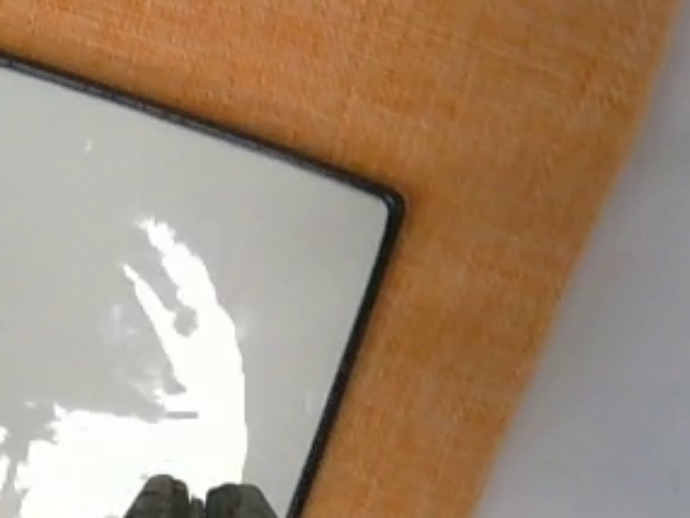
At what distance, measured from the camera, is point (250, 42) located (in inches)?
9.56

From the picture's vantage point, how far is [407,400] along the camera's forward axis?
0.261 m

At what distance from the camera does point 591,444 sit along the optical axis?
10.46 inches

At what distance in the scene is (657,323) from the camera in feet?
0.860

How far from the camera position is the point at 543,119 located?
0.248m

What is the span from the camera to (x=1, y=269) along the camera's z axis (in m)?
0.251

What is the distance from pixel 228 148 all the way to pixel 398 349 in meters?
0.069

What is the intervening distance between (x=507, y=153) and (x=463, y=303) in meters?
0.039

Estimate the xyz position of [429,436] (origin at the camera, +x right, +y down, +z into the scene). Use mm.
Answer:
(23, 49, 263)

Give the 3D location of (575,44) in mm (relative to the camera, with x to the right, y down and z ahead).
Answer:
(54, -50, 246)

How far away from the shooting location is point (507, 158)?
0.249m

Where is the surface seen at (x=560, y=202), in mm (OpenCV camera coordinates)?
(53, -13, 253)

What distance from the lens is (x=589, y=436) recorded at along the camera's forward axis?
26.5 centimetres

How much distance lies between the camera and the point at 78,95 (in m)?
0.243

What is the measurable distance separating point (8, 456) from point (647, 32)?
0.201 metres

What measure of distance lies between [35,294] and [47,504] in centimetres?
6.3

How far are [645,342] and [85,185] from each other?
15.2 cm

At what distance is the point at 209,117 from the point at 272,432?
0.086m
